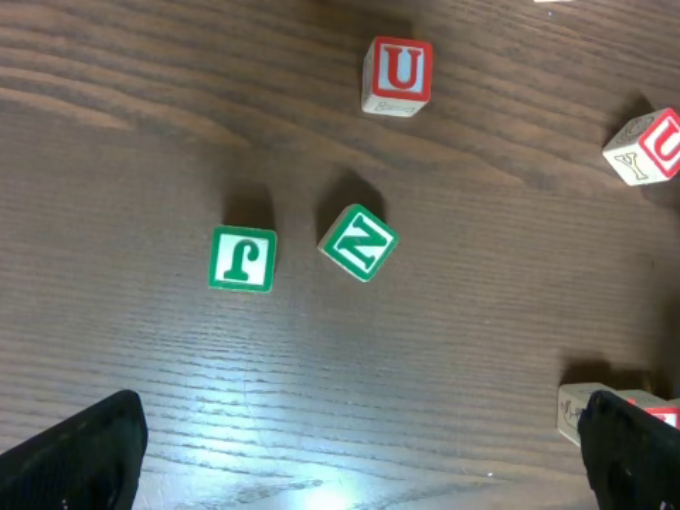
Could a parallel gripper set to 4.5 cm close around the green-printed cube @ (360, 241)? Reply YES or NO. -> YES
